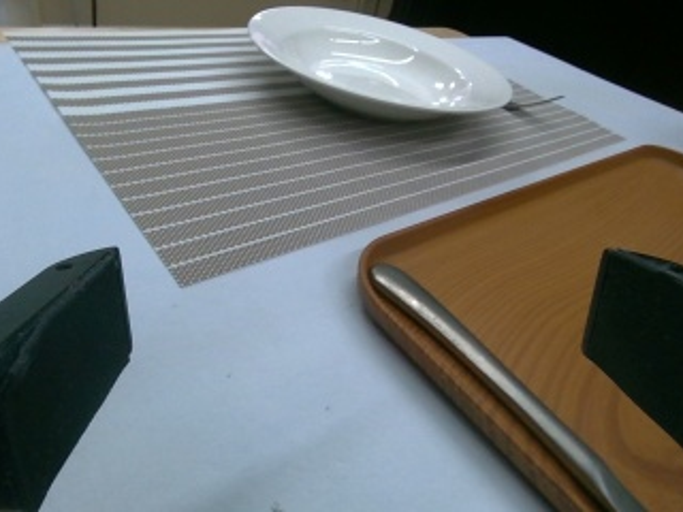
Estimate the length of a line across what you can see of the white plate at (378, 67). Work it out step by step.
Real span ≈ 19.5 cm
Opposite edges: (251, 31), (505, 104)
Span in the image = √((505 − 251)² + (104 − 31)²) = 264 px
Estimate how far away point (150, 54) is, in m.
0.365
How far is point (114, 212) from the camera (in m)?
0.215
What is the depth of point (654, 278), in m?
0.079
